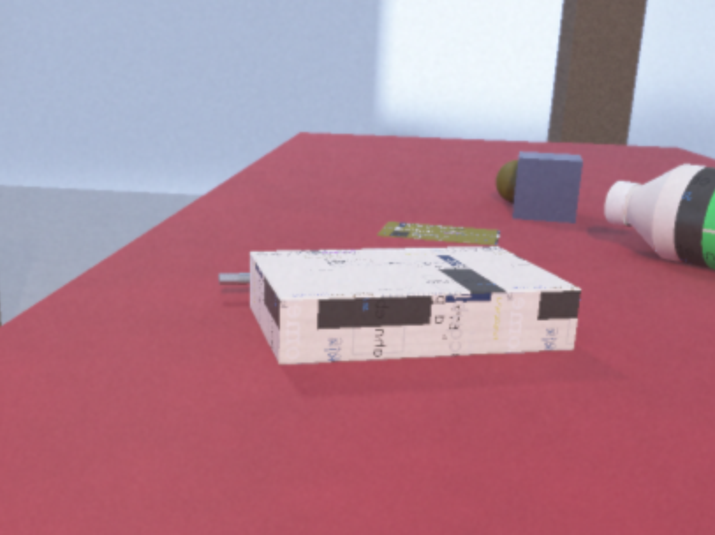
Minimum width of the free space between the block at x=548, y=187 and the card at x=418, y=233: 59 mm
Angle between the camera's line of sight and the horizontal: 14 deg
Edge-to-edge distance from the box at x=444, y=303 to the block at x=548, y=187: 251 mm
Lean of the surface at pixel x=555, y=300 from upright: 1 deg
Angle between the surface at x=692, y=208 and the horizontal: 73 deg
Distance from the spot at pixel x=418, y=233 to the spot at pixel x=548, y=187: 134 mm
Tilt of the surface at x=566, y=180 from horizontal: 90 deg
